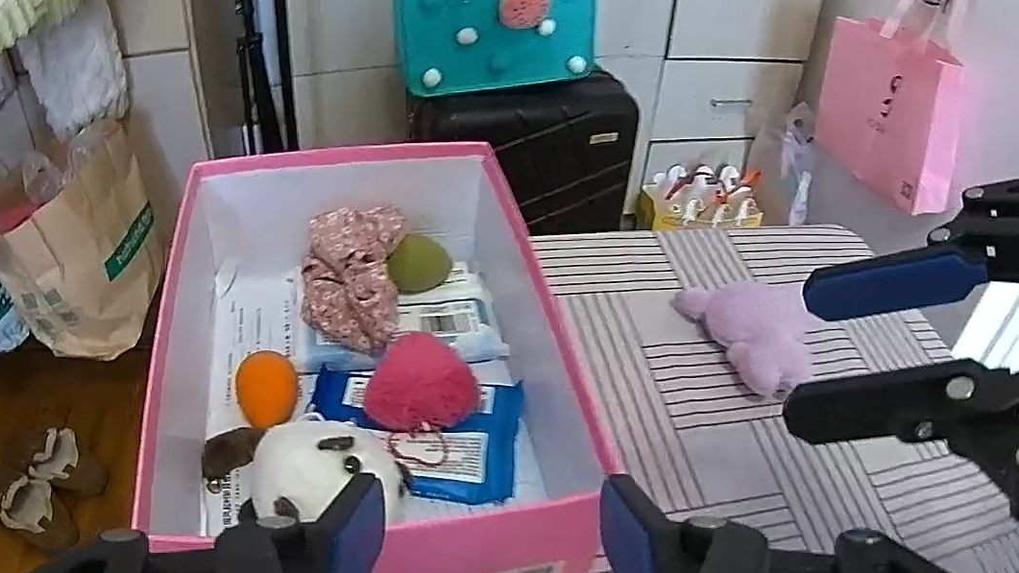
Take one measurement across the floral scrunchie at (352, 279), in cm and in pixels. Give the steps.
True size ~ 8.8 cm
Opposite edges: (344, 345), (357, 210)
Apparent size = sqrt((357 - 344)**2 + (345 - 210)**2) = 136 px
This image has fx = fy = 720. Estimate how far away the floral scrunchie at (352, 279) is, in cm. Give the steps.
Depth = focal length * true size / apparent size = 720 * 8.8 / 136 = 46.6 cm
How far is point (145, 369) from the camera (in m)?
1.298
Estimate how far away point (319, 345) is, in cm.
45.2
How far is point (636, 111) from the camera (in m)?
1.098
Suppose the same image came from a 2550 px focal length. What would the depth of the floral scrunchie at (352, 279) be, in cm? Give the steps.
Depth = focal length * true size / apparent size = 2550 * 8.8 / 136 = 165.0 cm
